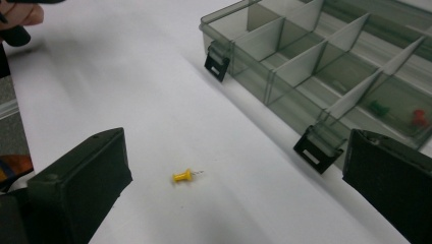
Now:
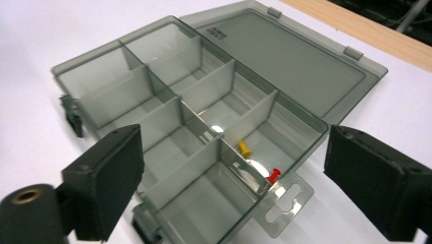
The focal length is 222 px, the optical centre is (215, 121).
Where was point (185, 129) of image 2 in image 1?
[314, 79]
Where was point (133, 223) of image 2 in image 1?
[296, 146]
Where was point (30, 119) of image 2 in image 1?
[169, 67]
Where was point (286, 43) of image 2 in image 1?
[396, 10]
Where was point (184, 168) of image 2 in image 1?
[350, 95]
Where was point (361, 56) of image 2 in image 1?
out of view
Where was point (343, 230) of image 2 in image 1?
out of view
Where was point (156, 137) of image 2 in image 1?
[294, 82]
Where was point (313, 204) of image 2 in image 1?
out of view
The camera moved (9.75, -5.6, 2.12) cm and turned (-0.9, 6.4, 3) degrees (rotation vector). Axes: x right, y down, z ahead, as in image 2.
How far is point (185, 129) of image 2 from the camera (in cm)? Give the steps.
Match in image 1: (314, 79)
Lens distortion: small
With the camera's turn undone = (314, 79) rotated by (0.9, -6.4, -3) degrees = (284, 73)
Parallax in x = 284 - 185 = 99 px
Pixels from centre = 284 - 215 = 69 px
Depth = (focal length * move right - pixels from centre * move ahead) / parallax = (222 * 9.75 - 69 * 2.12) / 99 = (2164.5 - 146.28) / 99 = 2018.22 / 99 = 20.4 cm
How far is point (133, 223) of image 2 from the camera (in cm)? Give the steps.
Match in image 1: (296, 146)
Lens distortion: small
With the camera's turn undone = (296, 146) rotated by (0.9, -6.4, -3) degrees = (270, 138)
Parallax in x = 270 - 133 = 137 px
Pixels from centre = 270 - 215 = 55 px
Depth = (focal length * move right - pixels from centre * move ahead) / parallax = (222 * 9.75 - 55 * 2.12) / 137 = (2164.5 - 116.6) / 137 = 2047.9 / 137 = 14.9 cm
